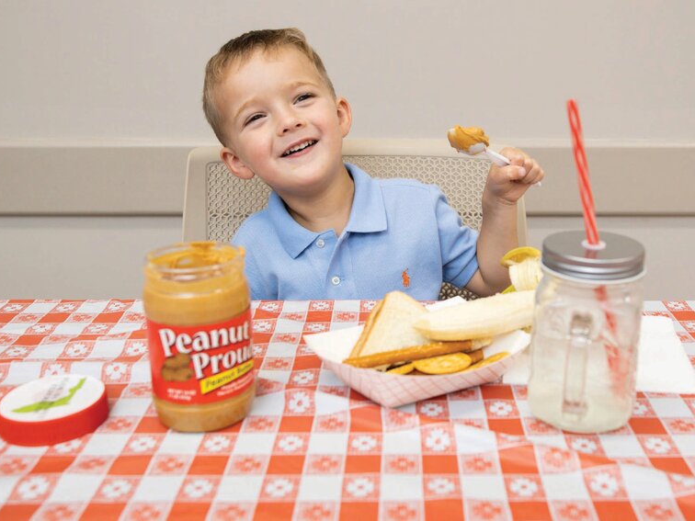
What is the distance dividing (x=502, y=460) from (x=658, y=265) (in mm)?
1545

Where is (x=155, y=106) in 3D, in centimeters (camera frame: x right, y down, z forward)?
(-50, -40, 183)

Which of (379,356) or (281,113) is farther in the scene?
(281,113)

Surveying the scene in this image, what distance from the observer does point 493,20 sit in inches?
68.6

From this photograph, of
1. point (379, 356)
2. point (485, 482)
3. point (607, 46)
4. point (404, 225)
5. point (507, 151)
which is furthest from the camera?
point (607, 46)

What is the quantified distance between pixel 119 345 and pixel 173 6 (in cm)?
116

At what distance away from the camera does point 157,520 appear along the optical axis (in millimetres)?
547

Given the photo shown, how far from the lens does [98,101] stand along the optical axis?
1830 mm

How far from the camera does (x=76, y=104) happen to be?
183cm

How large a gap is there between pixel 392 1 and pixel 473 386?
127 cm

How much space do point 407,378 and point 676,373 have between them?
1.02 feet

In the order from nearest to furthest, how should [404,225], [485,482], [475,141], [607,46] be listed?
[485,482] → [475,141] → [404,225] → [607,46]

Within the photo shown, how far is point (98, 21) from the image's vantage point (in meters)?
1.78

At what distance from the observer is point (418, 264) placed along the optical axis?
129 centimetres

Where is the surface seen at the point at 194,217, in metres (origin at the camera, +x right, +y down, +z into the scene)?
(-0.30, -0.08, 1.37)

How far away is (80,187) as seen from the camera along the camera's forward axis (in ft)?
6.16

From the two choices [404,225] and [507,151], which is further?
[404,225]

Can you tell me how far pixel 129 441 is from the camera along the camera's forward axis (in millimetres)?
657

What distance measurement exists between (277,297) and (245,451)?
0.68 m

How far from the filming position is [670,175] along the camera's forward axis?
5.96 ft

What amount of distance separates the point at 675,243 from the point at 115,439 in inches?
67.2

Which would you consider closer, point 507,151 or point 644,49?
point 507,151

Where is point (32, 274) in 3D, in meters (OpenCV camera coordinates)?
(-0.91, 0.04, 2.02)
